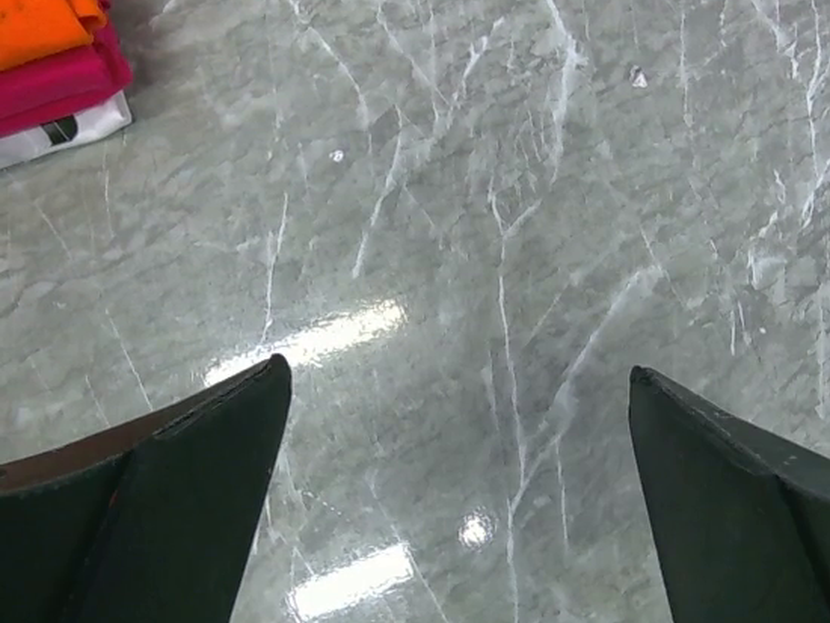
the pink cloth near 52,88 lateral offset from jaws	left by 0.188m
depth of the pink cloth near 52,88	0.262m
